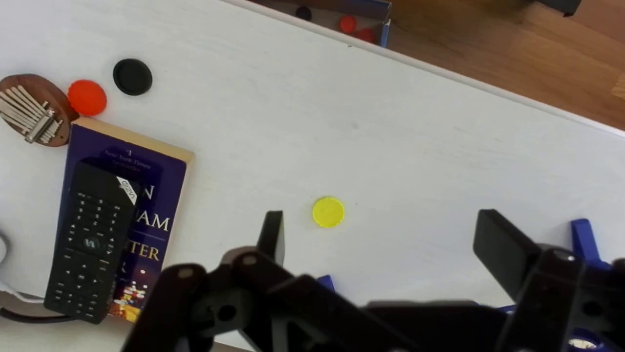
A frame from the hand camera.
### Give the pixel coordinates of a yellow disc.
<328, 211>

### Point to the thumb piano, then give the depth in centimetres.
<37, 110>, 31 centimeters

### Give a pixel on a book, and its distance along the optical axis in centimetres.
<161, 195>, 33 centimeters

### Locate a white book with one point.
I'd need a view that shows the white book, and this one doesn't.

### Would you mind estimating how wide the red disc at <87, 97> is? Use centimetres. No need to be exact. Use a full sentence.
The real width of the red disc at <87, 97> is roughly 3 centimeters.

